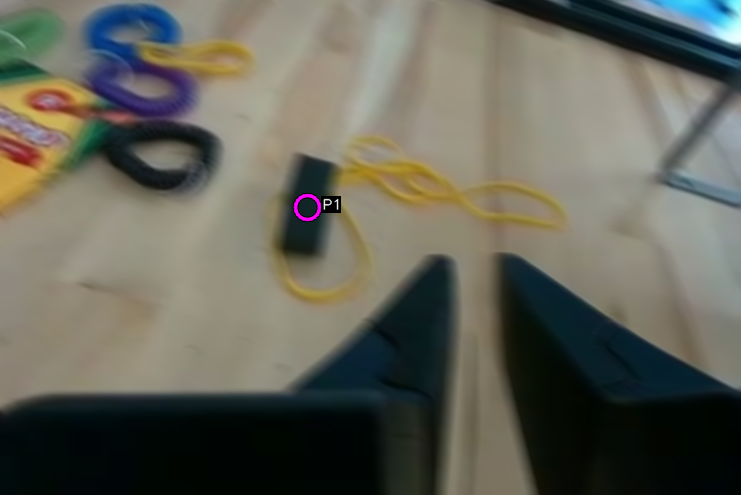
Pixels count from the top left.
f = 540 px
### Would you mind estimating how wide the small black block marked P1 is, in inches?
roughly 0.8 inches

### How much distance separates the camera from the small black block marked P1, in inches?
Depth: 10.2 inches.

